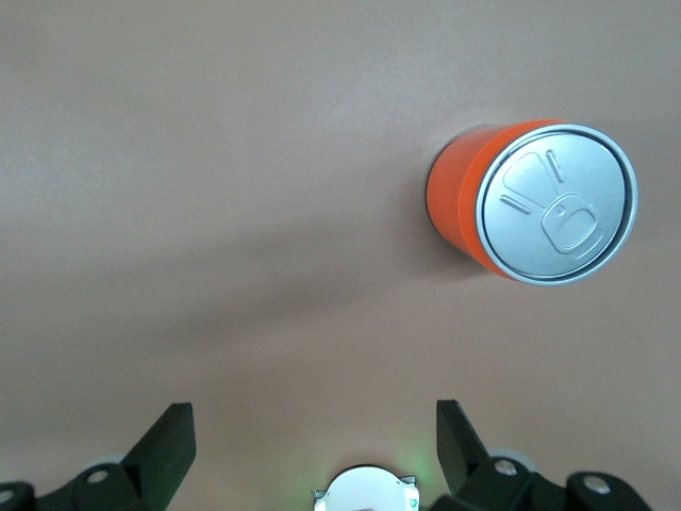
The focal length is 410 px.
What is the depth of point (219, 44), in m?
0.56
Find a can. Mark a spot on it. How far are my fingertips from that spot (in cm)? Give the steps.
Where the fingertips would meet: pixel (316, 407), depth: about 16.4 cm
Can: pixel (535, 197), depth: about 41.2 cm
Forward = object depth - fingertip depth = 41.2 - 16.4 = 24.8 cm
Right of the fingertips: about 20.4 cm
Down from the fingertips: about -12.0 cm
Total distance = sqrt(forward^2 + right^2 + down^2) = sqrt(24.8^2 + 20.4^2 + (-12.0)^2) = 34.3 cm
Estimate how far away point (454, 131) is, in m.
0.59
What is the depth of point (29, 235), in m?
0.62
